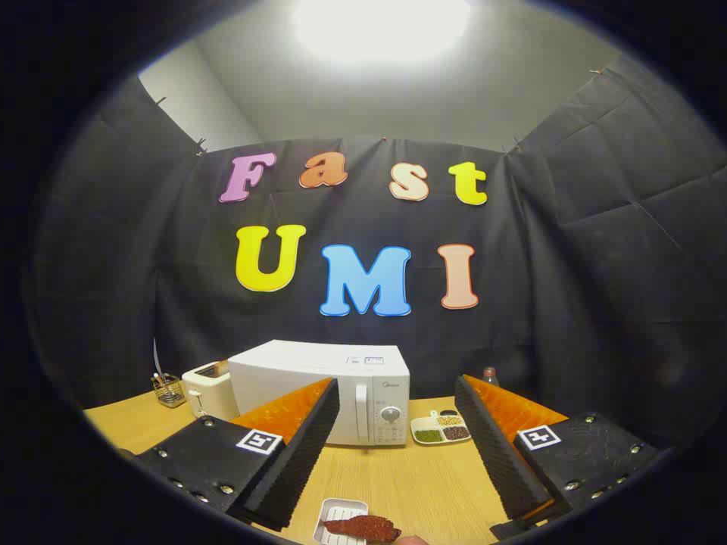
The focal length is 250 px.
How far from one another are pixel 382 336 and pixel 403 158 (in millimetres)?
953

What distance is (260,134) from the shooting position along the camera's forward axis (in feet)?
7.984

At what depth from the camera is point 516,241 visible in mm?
901

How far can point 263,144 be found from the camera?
1.140 meters

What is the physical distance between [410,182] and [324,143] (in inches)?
21.20

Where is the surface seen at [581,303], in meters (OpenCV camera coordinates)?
(0.673, 0.107, 0.548)

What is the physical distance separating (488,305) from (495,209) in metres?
0.512

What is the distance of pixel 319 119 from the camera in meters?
2.216

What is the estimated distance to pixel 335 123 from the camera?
2.232m

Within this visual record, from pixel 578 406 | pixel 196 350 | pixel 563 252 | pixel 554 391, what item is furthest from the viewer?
pixel 196 350

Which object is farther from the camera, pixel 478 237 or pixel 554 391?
pixel 478 237

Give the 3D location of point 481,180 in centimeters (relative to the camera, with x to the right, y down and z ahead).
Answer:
(56.9, -54.0, 106.2)

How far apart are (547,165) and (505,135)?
1730mm

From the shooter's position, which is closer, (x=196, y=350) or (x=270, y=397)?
(x=270, y=397)

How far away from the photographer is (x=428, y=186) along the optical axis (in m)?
1.055

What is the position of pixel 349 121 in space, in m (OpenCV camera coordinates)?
(-0.220, -1.855, 2.197)

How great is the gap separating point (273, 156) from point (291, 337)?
3.351 ft

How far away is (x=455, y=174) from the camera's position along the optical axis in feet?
3.522

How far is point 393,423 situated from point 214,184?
1.383 m

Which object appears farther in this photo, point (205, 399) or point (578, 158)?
point (578, 158)

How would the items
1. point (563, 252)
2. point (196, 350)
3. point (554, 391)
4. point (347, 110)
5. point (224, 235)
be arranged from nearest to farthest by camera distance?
point (554, 391)
point (563, 252)
point (196, 350)
point (224, 235)
point (347, 110)

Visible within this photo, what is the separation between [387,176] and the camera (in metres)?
1.068

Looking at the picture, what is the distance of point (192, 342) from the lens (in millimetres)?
850
